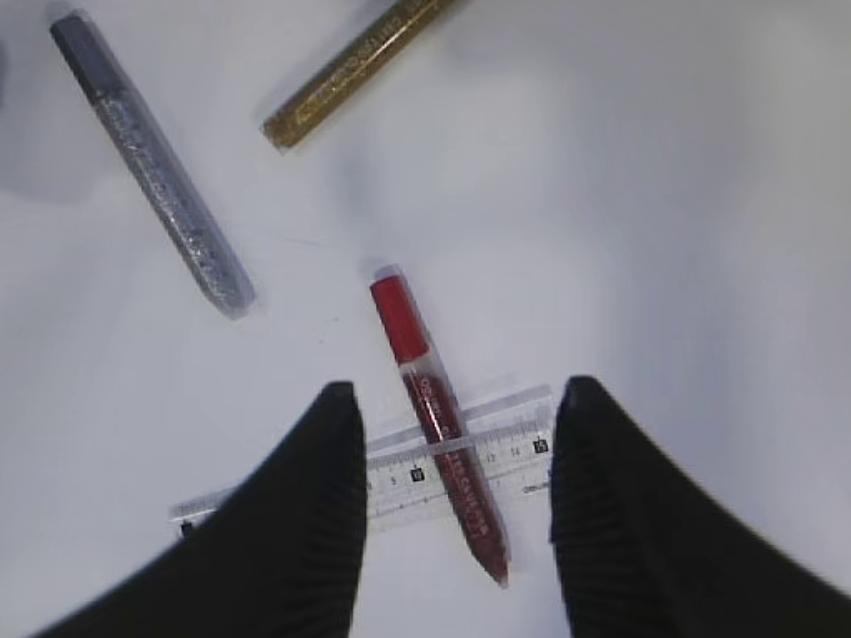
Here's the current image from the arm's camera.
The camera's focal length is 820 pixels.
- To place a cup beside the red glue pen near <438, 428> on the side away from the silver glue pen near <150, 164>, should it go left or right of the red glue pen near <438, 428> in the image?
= right
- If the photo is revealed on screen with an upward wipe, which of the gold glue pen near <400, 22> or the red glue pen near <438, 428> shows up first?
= the red glue pen
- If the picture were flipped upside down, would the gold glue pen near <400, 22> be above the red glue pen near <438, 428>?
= no
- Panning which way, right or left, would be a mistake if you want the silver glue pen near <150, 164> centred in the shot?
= right
